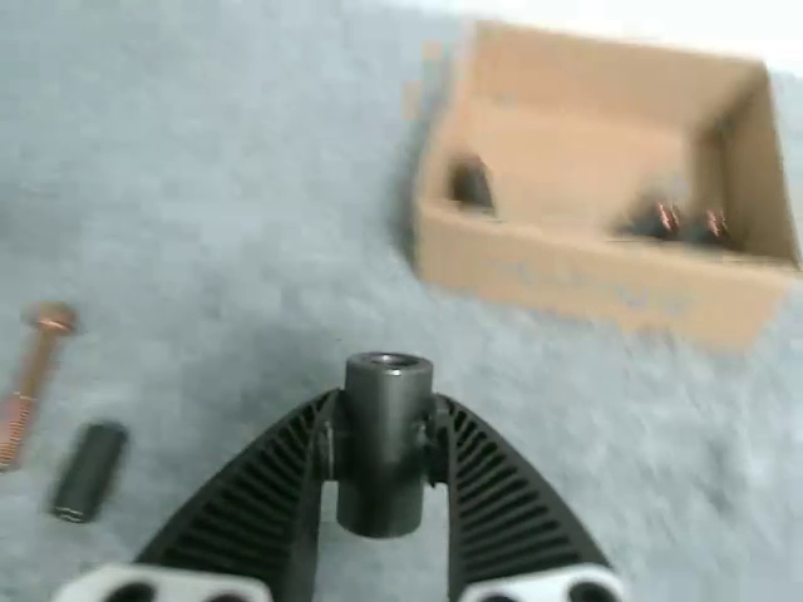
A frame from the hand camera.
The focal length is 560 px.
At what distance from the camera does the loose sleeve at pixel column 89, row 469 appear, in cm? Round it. 21 centimetres.
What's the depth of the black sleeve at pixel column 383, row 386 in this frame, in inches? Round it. 4 inches.
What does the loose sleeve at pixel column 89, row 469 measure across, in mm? 17 millimetres.
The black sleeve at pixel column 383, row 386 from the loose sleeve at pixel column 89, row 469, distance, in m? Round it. 0.16 metres.
